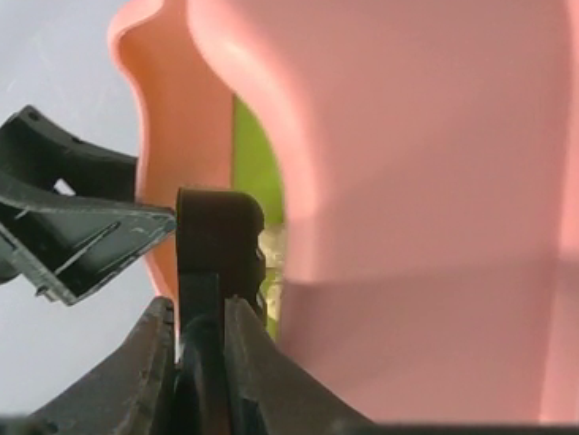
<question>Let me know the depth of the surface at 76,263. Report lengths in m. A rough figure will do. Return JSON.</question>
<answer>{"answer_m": 0.35}</answer>
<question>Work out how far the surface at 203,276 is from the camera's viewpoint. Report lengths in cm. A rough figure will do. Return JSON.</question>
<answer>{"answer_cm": 17}</answer>
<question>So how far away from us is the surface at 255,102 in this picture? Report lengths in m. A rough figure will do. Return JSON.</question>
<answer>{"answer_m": 0.15}</answer>
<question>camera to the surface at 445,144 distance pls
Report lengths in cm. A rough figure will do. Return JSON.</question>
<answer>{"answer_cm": 15}</answer>
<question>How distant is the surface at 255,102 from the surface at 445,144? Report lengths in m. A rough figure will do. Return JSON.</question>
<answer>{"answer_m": 0.05}</answer>
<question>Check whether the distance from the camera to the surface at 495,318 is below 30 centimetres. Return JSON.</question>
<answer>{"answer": true}</answer>
